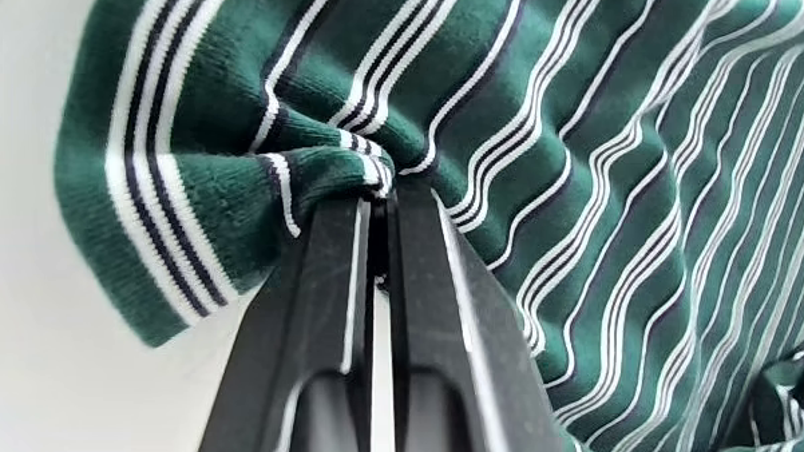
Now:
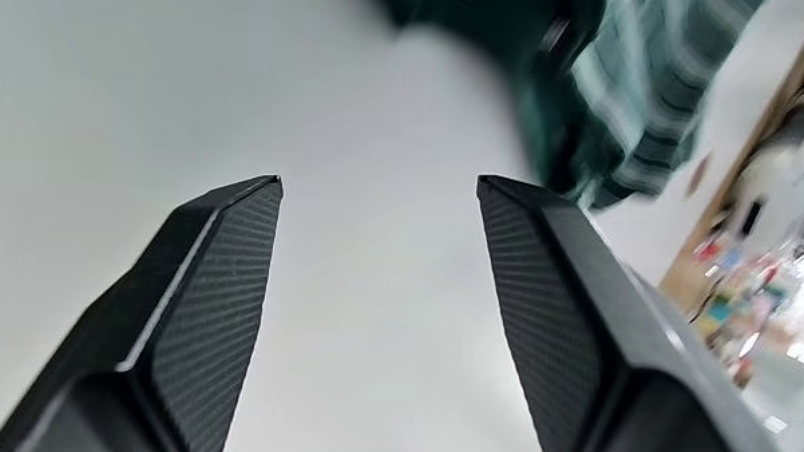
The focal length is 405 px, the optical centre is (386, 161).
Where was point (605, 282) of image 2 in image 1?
on the gripper
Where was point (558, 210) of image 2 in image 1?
on the gripper
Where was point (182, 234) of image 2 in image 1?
on the gripper
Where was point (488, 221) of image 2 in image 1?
on the gripper
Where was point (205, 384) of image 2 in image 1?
on the gripper
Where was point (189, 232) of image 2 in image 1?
on the gripper
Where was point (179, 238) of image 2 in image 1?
on the gripper
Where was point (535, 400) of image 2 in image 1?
on the gripper
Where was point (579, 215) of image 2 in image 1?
on the gripper
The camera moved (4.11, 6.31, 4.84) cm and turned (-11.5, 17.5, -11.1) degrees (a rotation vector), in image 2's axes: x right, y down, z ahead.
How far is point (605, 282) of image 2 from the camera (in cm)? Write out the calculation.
Same point in image 1: it moves with the camera, so can't triangulate
Estimated depth ~ 5.7 cm
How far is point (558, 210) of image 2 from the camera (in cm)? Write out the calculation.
Same point in image 1: it moves with the camera, so can't triangulate
Estimated depth ~ 7.0 cm
